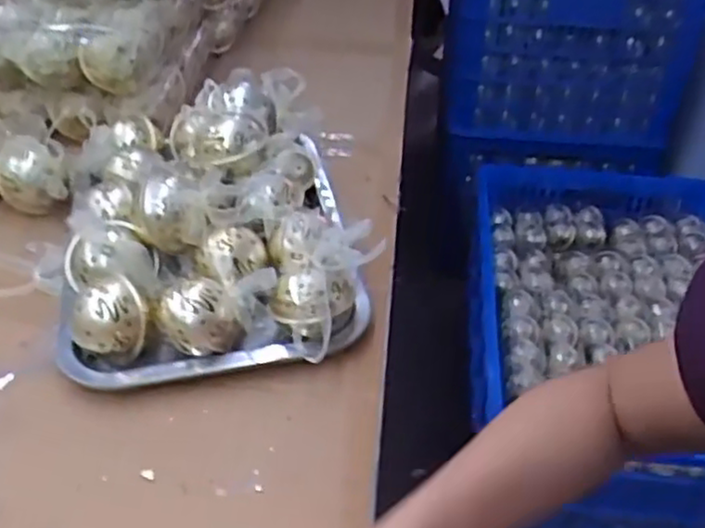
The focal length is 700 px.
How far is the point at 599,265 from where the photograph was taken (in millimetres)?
1304

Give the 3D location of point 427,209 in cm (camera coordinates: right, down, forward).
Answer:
(18.8, -13.7, 176.2)

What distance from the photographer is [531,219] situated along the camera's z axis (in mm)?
1407

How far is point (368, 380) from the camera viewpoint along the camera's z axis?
18.82 inches

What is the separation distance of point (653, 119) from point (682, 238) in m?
0.29

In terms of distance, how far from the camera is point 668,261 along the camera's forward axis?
1303mm

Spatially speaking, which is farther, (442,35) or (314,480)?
(442,35)

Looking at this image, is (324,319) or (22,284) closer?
(324,319)

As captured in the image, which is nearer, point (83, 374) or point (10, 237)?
point (83, 374)

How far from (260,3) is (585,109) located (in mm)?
787

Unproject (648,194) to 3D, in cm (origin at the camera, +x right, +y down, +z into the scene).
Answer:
(62.2, -14.7, 145.0)

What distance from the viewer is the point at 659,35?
4.557ft

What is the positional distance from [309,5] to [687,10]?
2.462 ft

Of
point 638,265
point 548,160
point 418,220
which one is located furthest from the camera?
point 418,220

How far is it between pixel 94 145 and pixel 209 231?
0.19m

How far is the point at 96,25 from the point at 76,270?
0.30 m

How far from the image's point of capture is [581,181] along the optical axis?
1.48 meters

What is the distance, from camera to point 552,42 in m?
1.41

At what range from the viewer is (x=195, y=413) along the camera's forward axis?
0.45 meters

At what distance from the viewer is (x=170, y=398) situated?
460 mm

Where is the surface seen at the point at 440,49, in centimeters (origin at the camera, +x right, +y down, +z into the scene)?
(33.6, -82.2, 267.9)

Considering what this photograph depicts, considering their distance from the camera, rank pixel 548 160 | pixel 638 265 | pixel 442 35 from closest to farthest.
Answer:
pixel 638 265
pixel 548 160
pixel 442 35

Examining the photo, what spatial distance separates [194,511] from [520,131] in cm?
130.4
